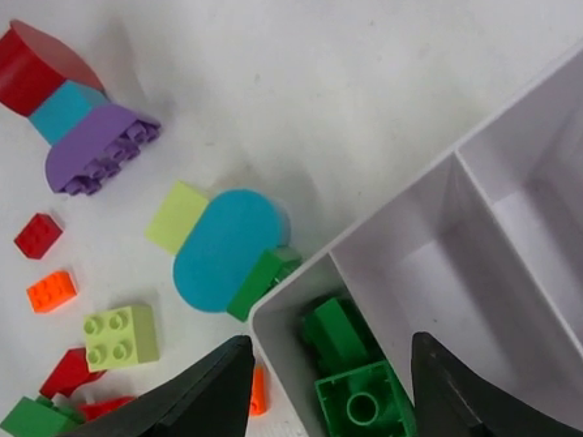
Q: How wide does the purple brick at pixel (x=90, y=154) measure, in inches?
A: I'd estimate 1.4 in.
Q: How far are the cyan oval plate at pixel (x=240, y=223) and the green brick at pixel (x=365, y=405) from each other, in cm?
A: Looks like 10.2 cm.
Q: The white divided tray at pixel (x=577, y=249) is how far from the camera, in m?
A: It's 0.237 m away.
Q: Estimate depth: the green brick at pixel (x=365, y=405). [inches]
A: Estimated at 8.3 in.
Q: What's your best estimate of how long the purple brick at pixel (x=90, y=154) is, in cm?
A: close to 6.2 cm
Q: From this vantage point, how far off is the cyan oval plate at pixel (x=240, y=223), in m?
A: Roughly 0.243 m from the viewpoint.
